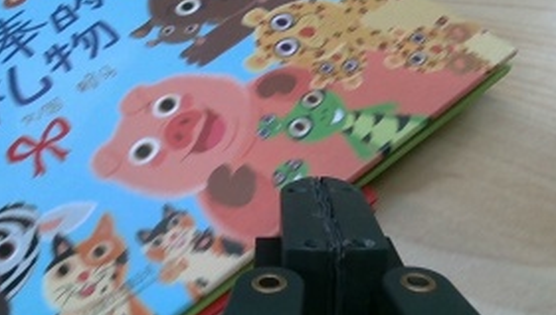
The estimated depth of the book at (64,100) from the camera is 156 millimetres.
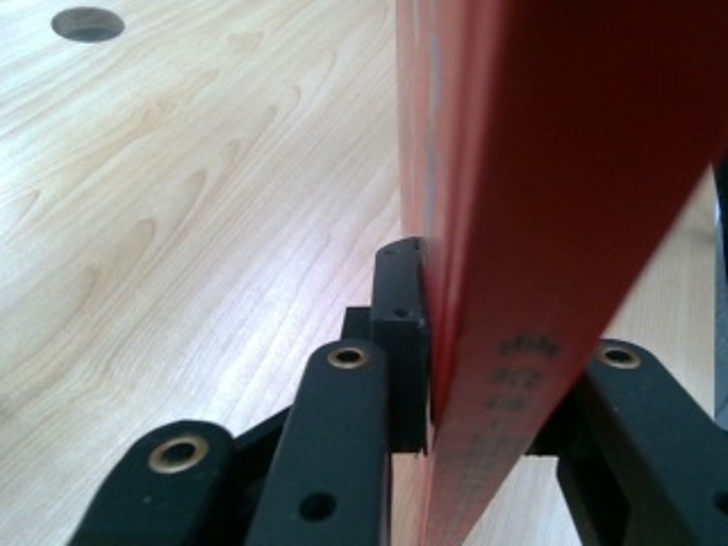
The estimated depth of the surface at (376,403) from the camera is 64 millimetres.
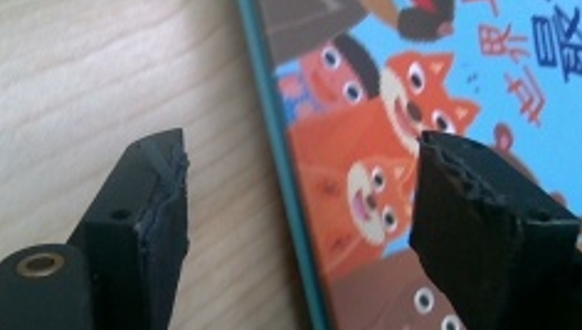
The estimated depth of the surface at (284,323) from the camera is 131 millimetres.
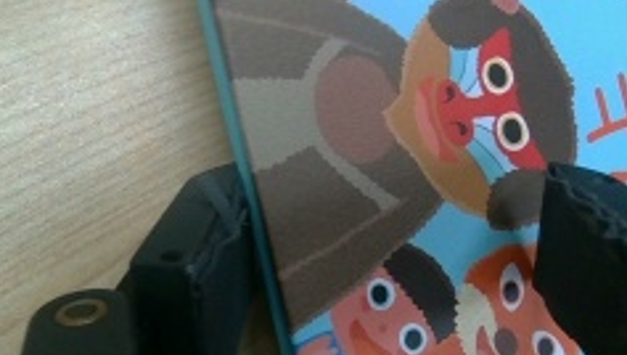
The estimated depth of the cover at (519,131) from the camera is 103 millimetres.
